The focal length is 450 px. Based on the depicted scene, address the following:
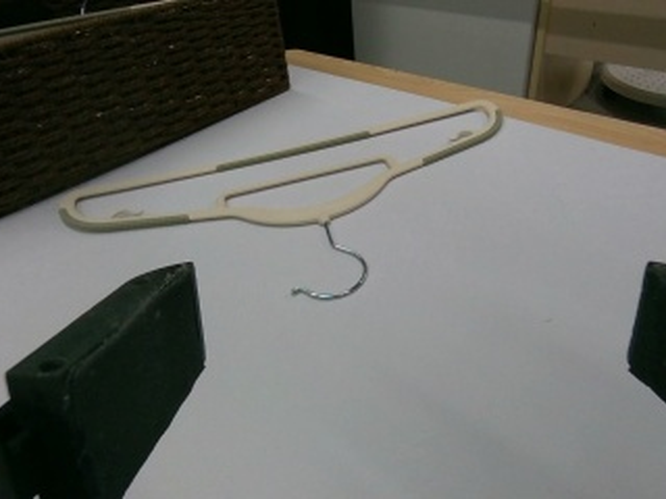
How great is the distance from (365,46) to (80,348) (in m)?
1.891

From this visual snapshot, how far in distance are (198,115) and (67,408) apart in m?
0.469

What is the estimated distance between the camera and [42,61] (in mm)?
383

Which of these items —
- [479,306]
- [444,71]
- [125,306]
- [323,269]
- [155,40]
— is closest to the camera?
[125,306]

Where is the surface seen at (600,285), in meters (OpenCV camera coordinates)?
(0.163, 0.022, 0.260)

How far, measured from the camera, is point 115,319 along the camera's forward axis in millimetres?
74

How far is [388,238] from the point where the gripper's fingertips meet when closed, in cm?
21.3

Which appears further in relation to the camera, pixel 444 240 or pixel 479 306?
pixel 444 240

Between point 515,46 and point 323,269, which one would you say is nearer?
point 323,269

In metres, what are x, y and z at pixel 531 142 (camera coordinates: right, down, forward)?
(0.182, -0.098, 0.397)

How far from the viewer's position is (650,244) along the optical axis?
0.280 metres

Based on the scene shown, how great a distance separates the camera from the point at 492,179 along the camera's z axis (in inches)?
14.19

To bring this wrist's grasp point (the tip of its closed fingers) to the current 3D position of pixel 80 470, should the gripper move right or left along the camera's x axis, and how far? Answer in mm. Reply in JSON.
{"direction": "left", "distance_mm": 54}

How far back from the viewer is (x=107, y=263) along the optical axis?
345 millimetres

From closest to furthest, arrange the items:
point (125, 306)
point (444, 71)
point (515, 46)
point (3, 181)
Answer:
1. point (125, 306)
2. point (3, 181)
3. point (515, 46)
4. point (444, 71)

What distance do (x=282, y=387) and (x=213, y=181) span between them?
233 mm

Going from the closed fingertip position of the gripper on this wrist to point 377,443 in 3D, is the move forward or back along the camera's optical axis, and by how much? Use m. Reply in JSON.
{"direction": "forward", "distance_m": 0.099}

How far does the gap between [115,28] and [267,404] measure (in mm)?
357

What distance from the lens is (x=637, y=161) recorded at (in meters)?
0.352

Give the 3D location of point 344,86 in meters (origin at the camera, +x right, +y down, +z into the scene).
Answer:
(0.015, -0.200, 0.555)

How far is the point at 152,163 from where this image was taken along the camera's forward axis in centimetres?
45.6

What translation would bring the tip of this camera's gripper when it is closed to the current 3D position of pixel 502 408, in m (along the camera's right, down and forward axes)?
(0.063, 0.071, 0.101)

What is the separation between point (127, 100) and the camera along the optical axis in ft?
1.432

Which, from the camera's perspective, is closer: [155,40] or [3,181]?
[3,181]

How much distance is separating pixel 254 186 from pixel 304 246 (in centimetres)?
9.6

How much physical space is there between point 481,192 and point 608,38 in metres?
1.244

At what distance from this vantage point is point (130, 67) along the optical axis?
0.428 m
